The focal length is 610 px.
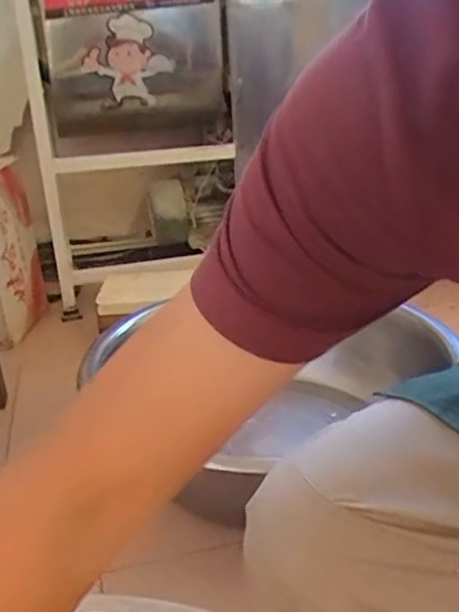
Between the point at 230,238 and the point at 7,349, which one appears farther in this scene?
the point at 7,349

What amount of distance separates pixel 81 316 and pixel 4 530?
1.116 metres

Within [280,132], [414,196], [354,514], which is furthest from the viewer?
[354,514]

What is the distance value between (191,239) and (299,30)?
552 millimetres

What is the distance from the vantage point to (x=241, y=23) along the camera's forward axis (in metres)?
1.287

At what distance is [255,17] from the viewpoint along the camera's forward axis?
1.292 metres

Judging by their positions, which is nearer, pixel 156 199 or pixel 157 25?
pixel 157 25

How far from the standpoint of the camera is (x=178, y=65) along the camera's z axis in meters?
1.302

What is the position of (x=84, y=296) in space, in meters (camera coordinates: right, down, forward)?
(-0.332, -0.022, 1.396)

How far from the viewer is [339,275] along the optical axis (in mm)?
267

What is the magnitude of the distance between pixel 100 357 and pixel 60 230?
0.513 meters

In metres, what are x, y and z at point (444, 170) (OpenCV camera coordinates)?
(0.076, -0.048, 0.217)

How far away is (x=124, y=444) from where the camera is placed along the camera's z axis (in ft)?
0.975

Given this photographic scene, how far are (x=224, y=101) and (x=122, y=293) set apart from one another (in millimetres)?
516

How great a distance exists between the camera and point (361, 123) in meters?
0.235

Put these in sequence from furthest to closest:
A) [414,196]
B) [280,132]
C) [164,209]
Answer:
1. [164,209]
2. [280,132]
3. [414,196]

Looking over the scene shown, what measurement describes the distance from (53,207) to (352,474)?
1.064 meters

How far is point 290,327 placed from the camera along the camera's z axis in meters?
0.277

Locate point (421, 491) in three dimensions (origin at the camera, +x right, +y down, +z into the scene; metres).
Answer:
(0.131, 0.126, 0.418)

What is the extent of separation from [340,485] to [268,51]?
1.105 meters

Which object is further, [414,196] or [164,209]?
[164,209]

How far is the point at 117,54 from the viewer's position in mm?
1238

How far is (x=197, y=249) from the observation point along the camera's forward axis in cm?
153.5
